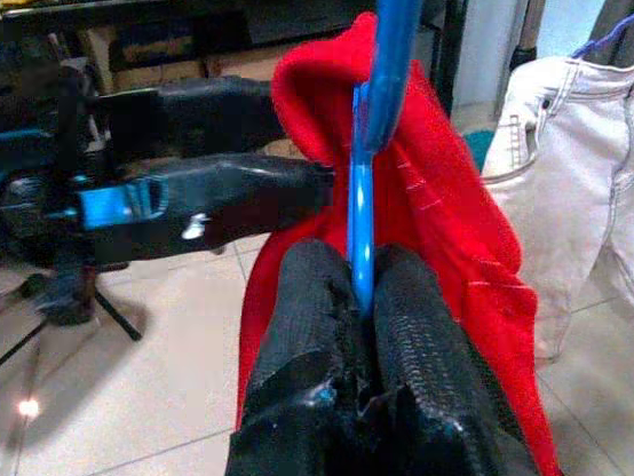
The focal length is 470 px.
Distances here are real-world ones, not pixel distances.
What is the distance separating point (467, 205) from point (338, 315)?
68 millimetres

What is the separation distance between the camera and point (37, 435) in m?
0.956

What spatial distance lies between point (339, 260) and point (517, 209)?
0.466 m

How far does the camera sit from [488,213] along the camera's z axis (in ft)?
0.399

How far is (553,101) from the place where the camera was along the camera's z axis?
1.457ft

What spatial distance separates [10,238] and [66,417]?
1.038m

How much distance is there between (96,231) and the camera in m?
0.117

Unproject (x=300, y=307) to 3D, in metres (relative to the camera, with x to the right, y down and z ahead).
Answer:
(-0.002, 0.010, 0.069)

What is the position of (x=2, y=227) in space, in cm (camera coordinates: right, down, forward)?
(-8.0, -0.3, 11.7)

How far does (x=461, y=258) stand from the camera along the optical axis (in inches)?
4.88

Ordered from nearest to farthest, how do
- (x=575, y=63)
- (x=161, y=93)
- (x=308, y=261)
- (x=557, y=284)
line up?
(x=308, y=261), (x=161, y=93), (x=575, y=63), (x=557, y=284)

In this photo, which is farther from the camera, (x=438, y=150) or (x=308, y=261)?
(x=438, y=150)

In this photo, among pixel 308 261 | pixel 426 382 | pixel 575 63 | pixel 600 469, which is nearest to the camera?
pixel 426 382

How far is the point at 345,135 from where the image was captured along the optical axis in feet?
0.424

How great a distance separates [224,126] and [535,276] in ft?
1.673

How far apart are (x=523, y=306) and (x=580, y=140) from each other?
0.418 meters

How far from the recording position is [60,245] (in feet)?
0.398

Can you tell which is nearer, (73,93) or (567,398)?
(73,93)

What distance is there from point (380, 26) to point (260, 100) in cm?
8.9

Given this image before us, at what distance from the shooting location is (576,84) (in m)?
0.436

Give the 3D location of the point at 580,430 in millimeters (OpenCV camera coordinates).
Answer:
(508, 371, 902)

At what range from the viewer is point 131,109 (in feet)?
0.483

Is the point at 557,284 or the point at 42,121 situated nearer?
the point at 42,121
